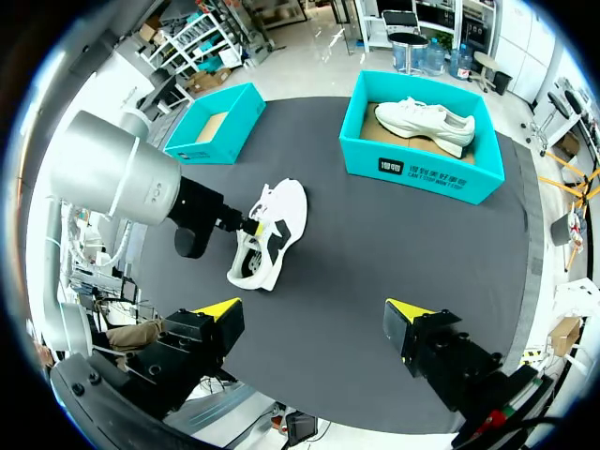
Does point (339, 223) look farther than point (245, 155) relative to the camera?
No

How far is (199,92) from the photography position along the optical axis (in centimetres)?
268.1

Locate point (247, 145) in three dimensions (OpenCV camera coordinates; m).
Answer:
(-0.238, -0.303, 0.628)

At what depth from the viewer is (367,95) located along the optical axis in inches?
19.81

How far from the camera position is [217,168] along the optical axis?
0.65 m

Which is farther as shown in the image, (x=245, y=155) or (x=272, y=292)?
(x=245, y=155)

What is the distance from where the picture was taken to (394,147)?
13.19 inches

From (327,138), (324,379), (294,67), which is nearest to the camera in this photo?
(324,379)

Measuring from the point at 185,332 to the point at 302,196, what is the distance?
1.401 ft

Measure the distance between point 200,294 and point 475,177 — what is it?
2.649 feet

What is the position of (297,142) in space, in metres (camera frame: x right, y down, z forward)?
(-0.054, -0.276, 0.569)

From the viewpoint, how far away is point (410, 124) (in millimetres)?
420

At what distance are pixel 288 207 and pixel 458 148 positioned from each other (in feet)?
1.60

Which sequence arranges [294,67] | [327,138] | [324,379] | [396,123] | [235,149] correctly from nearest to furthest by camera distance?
[324,379] < [396,123] < [327,138] < [235,149] < [294,67]

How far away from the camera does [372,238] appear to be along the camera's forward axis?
0.44m

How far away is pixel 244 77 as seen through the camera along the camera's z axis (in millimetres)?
2282

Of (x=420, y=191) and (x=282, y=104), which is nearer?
(x=420, y=191)

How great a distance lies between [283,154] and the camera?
1.871 feet

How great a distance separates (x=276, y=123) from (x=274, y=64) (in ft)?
8.89

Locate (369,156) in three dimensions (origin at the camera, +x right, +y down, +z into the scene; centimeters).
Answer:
(11.8, -16.0, 39.1)

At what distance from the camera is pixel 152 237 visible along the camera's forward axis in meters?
0.69

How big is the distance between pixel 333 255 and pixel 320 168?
0.788 feet

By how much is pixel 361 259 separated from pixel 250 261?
0.26m
